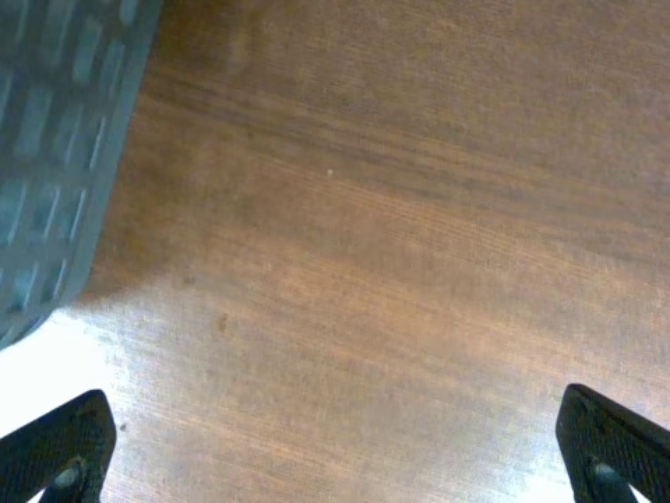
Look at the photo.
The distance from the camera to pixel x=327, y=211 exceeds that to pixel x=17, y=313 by 6.2 cm.
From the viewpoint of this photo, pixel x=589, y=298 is 25.5 cm away.
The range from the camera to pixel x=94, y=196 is 23.7 cm.
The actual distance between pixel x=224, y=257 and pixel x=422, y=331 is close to 12.4 cm.
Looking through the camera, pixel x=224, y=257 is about 27.0 cm away.
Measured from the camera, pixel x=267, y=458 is 27.2 cm away.
